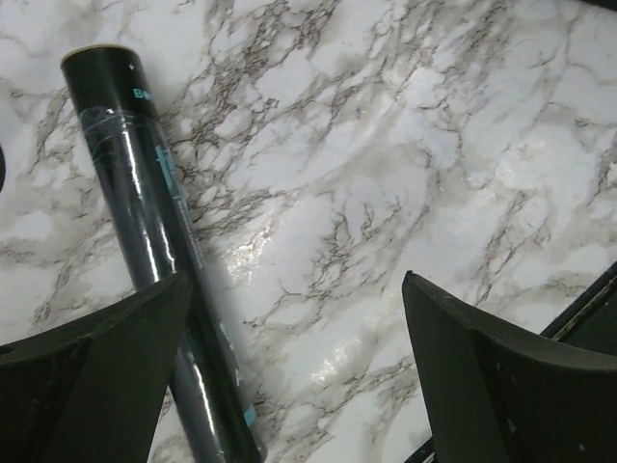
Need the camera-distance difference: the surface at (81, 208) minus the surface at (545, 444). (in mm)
318 mm
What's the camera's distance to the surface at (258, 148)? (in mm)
374 mm
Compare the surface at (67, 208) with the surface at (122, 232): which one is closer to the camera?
the surface at (122, 232)
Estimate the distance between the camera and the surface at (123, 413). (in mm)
99 mm
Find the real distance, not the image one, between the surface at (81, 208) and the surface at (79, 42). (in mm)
165 mm
